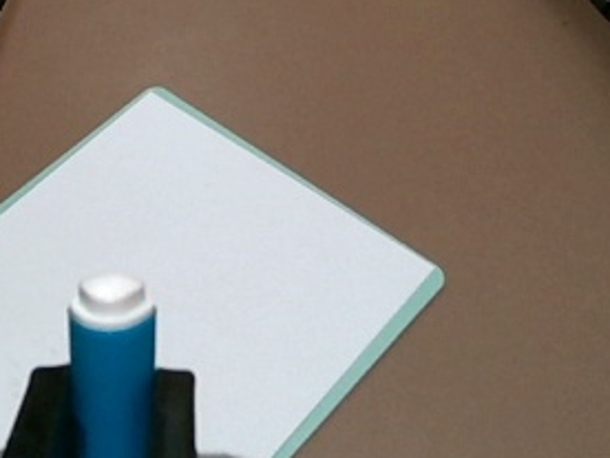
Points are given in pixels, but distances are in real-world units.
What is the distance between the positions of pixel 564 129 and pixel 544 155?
2.5 cm

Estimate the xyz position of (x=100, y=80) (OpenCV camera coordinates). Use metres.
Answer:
(-0.134, -0.097, 0.547)

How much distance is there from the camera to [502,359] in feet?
1.415

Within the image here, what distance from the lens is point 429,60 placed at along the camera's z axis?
550 mm

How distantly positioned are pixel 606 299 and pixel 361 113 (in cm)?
16.9

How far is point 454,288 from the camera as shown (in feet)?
1.486

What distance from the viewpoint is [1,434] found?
0.405 m

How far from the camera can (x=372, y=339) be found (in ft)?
1.428

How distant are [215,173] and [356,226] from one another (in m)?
0.088

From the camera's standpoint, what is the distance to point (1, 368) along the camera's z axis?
0.424 m

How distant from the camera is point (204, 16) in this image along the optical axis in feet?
1.902

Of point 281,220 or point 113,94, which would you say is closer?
point 281,220

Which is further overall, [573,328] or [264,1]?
[264,1]

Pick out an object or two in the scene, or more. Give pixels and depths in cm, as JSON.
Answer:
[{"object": "marker", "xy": [116, 432], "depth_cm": 14.8}]

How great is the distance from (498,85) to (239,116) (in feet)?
0.519

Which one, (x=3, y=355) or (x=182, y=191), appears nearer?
(x=3, y=355)

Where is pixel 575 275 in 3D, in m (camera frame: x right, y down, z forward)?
(0.133, 0.021, 0.457)

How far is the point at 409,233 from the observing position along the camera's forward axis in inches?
18.63
